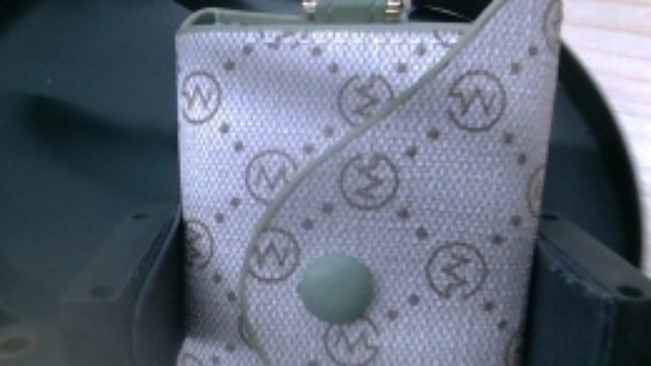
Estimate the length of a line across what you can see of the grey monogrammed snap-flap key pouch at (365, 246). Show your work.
Actual span ≈ 5.0 cm
Edge pixels: (185, 244), (530, 249)
Span in pixels = sqrt((530 - 185)^2 + (249 - 244)^2) = 345 px
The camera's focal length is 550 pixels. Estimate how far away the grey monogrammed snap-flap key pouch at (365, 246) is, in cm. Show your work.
Depth = focal length * actual span / span in pixels = 550 * 5.0 / 345 = 8.0 cm
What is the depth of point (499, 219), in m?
0.07
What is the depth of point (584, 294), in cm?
7.0
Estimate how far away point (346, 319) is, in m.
0.08
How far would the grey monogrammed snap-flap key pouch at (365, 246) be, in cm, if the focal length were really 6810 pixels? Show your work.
Depth = focal length * actual span / span in pixels = 6810 * 5.0 / 345 = 98.7 cm
